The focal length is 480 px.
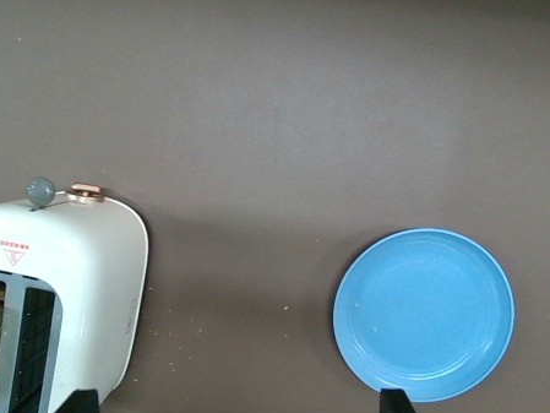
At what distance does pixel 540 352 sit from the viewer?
1.791 feet

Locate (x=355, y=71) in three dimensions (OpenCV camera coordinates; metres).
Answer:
(0.088, -0.146, 0.521)

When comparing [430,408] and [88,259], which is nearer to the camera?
[88,259]

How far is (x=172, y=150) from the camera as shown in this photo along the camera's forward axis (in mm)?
529

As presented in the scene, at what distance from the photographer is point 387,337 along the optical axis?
539 mm

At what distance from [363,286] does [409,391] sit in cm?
13.4

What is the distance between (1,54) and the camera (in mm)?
521

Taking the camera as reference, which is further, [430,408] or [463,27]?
[430,408]

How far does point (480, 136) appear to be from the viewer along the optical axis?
52.7cm

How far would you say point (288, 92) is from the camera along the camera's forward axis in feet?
1.72

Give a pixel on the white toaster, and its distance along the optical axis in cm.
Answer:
(82,275), 37.9 cm

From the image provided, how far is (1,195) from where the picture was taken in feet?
1.75

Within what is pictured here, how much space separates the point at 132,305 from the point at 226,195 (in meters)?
0.16

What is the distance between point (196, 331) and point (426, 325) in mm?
265

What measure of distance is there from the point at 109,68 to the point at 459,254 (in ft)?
1.44

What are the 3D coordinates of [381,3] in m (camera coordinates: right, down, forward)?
(0.115, -0.219, 0.516)

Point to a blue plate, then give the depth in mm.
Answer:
[425, 314], 537 mm

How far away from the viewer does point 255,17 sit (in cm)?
51.7

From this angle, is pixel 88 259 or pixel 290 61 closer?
pixel 88 259
